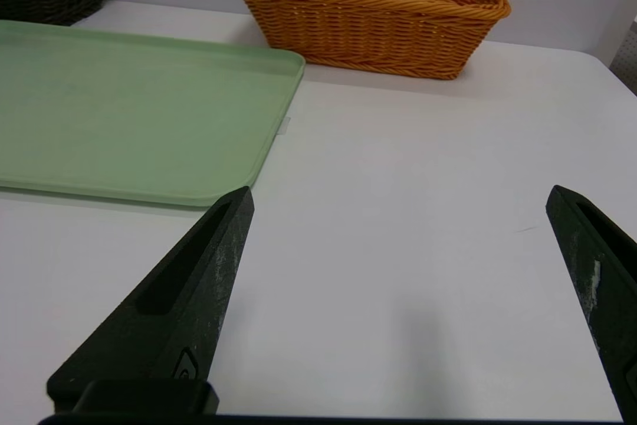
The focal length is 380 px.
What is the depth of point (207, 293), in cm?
8.5
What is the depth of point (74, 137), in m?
0.29
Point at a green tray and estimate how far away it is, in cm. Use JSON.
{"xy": [133, 117], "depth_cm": 32.4}
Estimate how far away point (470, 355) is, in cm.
19.7
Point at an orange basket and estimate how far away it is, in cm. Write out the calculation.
Pixel: (406, 37)
Opposite edges: (267, 39), (482, 39)
Span in the image = 482 - 267 = 215 px
Actual span ~ 23.9 cm
Depth = focal length * actual span / span in the image = 380 * 23.9 / 215 = 42.2 cm
